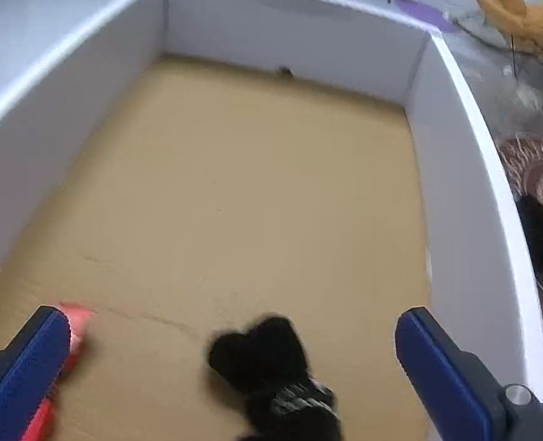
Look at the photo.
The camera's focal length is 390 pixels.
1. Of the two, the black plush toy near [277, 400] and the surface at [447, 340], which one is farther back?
the black plush toy near [277, 400]
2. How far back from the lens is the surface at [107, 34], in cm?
26.3 cm
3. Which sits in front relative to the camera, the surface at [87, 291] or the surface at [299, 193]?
the surface at [87, 291]
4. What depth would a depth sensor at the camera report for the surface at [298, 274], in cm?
25.0 cm
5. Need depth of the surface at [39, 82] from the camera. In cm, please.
19.9 cm
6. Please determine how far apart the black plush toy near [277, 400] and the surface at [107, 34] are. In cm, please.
28.4 cm
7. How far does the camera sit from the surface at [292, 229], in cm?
27.2 cm
